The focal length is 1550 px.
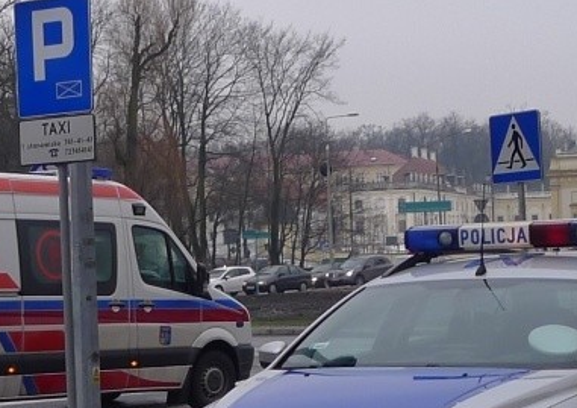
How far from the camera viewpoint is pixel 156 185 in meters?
59.9

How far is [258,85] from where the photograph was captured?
73.2 meters

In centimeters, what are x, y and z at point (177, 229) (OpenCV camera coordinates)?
(-447, 104, 6282)

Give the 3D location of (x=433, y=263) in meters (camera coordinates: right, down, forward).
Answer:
(0.78, 0.32, 8.40)

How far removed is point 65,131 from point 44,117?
0.20 meters

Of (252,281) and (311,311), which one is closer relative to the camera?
(311,311)

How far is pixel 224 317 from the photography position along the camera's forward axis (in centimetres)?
1816

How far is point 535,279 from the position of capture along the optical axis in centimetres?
761

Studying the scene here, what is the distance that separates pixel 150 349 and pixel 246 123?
53118mm

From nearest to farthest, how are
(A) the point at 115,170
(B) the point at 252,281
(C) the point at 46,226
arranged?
(C) the point at 46,226 < (A) the point at 115,170 < (B) the point at 252,281

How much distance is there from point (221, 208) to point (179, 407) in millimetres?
58392

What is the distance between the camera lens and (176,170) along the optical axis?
200ft

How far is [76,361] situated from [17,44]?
2.09m

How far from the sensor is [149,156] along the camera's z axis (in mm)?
59807

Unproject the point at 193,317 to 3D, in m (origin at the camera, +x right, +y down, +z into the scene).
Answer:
(-1.09, 1.30, 17.76)

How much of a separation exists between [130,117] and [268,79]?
18539 millimetres

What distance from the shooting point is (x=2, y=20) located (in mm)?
58987

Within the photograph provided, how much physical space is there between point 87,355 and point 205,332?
7680 mm

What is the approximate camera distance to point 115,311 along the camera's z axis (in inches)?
665

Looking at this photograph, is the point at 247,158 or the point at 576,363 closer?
the point at 576,363

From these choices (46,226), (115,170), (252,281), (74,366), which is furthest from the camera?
(252,281)

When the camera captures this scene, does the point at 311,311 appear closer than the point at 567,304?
No

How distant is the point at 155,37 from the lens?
58689mm
